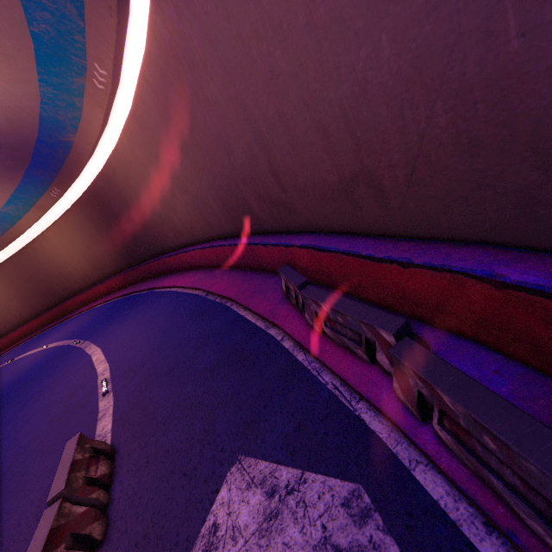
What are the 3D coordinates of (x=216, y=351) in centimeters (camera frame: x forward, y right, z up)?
(761, -163, -208)

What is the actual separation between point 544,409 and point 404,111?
3648mm

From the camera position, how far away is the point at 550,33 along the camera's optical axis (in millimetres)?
2012

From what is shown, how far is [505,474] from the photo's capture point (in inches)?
92.2

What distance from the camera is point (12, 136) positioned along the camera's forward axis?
48.0ft

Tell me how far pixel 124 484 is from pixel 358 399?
473 cm

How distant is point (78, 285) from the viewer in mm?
27969

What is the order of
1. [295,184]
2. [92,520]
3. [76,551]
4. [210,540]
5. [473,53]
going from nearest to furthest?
1. [473,53]
2. [210,540]
3. [76,551]
4. [92,520]
5. [295,184]

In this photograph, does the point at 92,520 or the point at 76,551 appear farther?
the point at 92,520

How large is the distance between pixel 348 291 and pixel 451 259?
2.86m

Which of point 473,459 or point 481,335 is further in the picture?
point 481,335

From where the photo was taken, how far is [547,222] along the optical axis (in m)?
2.77

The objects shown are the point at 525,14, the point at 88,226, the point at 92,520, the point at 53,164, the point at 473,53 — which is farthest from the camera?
the point at 88,226

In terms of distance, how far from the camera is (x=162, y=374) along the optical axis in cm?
807

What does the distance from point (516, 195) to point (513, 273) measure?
818 millimetres

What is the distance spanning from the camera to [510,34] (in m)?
2.20

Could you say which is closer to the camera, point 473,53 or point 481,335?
point 473,53

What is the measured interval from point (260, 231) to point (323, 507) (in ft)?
26.4

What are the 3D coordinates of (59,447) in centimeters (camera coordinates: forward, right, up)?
(761, -595, -472)

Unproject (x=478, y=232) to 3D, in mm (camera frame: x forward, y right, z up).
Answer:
(3516, 2576, 555)

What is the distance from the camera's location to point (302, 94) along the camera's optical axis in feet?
14.9

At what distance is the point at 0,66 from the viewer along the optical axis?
397 inches

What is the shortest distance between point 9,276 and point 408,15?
3912cm
